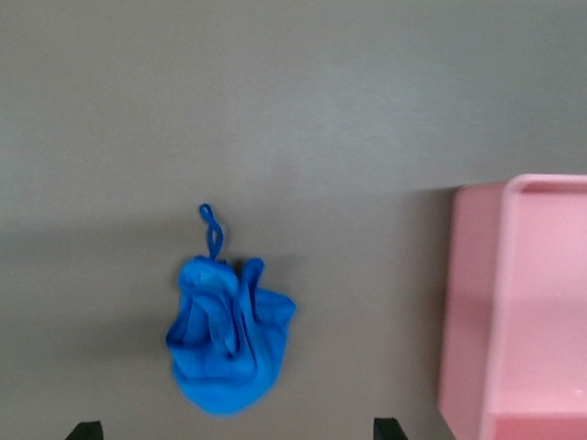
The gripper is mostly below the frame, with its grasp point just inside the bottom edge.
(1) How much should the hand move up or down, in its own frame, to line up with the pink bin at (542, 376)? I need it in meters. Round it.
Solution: Move the gripper 0.08 meters down.
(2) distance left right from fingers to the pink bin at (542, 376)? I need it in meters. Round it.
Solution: Should be 0.28 meters to the right.
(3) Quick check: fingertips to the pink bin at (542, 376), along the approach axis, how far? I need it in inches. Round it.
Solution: Approx. 10 inches.
